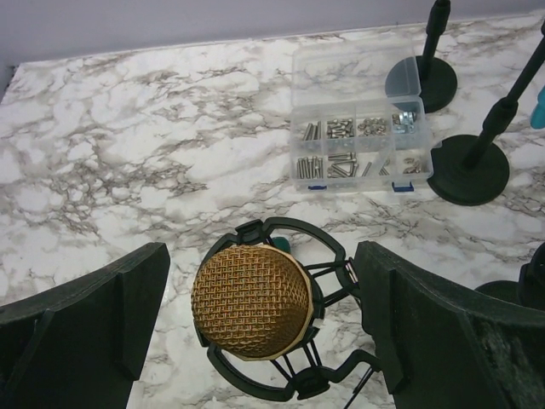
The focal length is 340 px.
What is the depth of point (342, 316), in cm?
44.2
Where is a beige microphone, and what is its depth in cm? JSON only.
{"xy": [252, 308], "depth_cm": 11.9}
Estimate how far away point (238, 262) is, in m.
0.128
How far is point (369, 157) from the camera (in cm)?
51.4
